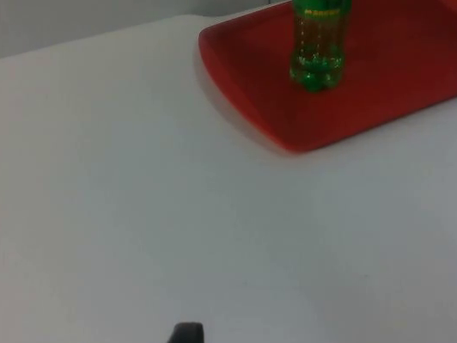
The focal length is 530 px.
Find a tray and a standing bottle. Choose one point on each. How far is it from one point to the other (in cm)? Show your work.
Tray: at (283, 126), depth ≈ 57.2 cm
Standing bottle: at (318, 41), depth ≈ 56.9 cm
Offset in the image plane ≈ 9.7 cm
Depth offset = 57.2 − 56.9 = 0.3 cm
Distance = √(offset in the image plane² + depth offset²) = √(9.7² + 0.3²) = 9.7 cm
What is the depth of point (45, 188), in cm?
55.1
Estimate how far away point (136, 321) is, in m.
0.444
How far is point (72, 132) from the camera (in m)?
0.604
